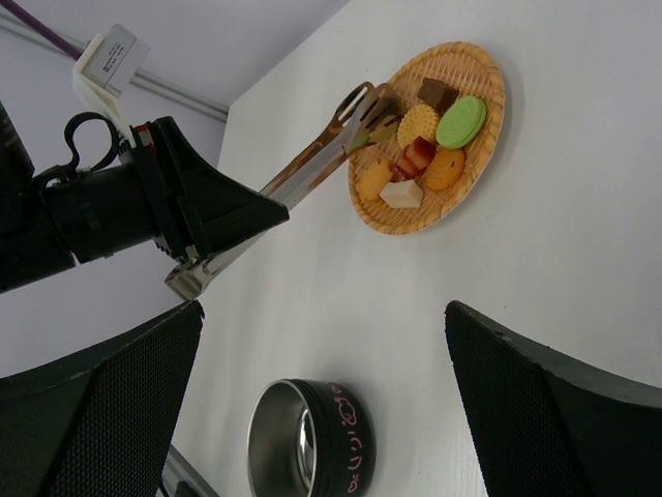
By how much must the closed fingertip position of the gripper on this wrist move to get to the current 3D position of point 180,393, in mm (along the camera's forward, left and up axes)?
(-20, 44, -25)

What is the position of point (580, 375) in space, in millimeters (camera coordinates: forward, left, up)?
(81, -51, -25)

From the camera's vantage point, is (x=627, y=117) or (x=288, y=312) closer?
(x=627, y=117)

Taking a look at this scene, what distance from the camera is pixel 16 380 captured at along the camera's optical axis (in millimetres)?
78

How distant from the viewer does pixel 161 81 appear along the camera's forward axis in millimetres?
863

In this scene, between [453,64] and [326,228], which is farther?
[326,228]

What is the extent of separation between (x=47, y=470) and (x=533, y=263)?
0.926ft

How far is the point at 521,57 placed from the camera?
1.057 ft

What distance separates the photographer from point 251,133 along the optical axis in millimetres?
768

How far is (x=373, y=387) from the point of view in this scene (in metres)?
0.370

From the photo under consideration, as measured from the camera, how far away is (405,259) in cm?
37.4

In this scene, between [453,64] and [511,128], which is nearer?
[511,128]

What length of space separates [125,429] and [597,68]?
0.334 meters

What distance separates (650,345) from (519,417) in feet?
0.583

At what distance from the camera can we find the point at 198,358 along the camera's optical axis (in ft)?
2.405

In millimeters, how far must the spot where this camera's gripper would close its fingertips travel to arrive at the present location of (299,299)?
359

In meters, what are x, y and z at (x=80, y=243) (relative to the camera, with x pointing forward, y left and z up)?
(0.256, 0.160, 0.005)

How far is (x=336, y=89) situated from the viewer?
1.797 feet

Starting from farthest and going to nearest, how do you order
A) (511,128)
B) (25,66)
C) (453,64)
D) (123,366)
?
(25,66) → (453,64) → (511,128) → (123,366)

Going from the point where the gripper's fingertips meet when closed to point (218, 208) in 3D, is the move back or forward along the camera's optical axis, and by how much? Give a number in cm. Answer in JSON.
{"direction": "forward", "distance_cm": 15.5}

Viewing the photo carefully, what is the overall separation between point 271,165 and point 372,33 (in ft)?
0.829

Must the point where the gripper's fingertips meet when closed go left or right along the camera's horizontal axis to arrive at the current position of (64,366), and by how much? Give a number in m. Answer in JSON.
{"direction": "left", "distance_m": 0.054}

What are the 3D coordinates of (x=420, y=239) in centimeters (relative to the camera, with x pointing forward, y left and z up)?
(36.6, -8.1, 1.1)

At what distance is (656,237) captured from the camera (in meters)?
0.224

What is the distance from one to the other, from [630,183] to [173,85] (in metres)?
0.882

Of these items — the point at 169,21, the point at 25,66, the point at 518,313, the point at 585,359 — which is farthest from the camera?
the point at 25,66

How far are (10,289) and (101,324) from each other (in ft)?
2.033
